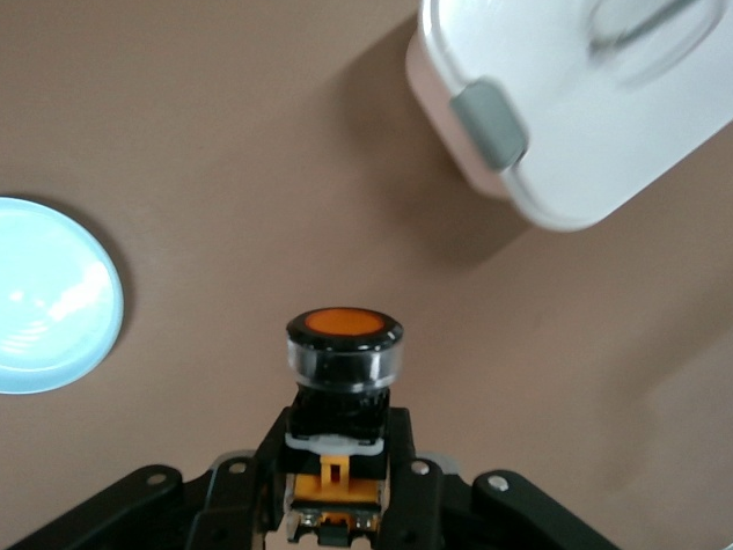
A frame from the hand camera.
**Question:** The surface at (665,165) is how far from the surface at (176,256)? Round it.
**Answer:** 45 centimetres

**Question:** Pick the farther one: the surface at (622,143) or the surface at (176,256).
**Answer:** the surface at (176,256)

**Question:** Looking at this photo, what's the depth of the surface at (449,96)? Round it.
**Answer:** 33 centimetres

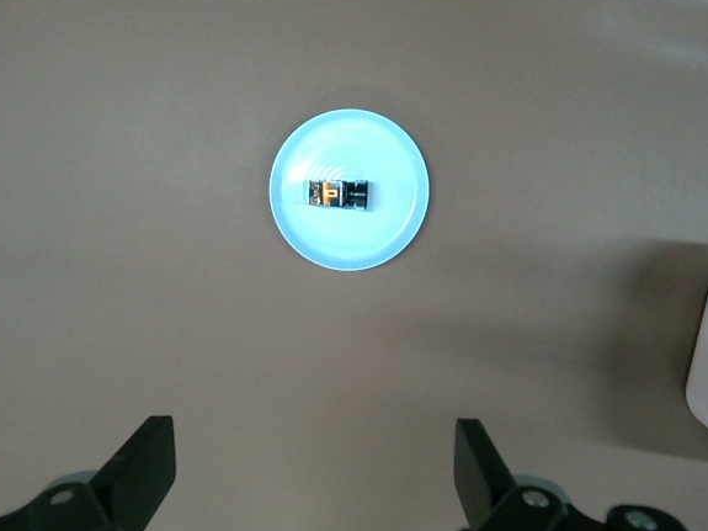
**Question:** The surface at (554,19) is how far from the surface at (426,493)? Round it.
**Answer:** 59 centimetres

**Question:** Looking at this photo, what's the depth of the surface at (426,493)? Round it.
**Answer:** 61 centimetres

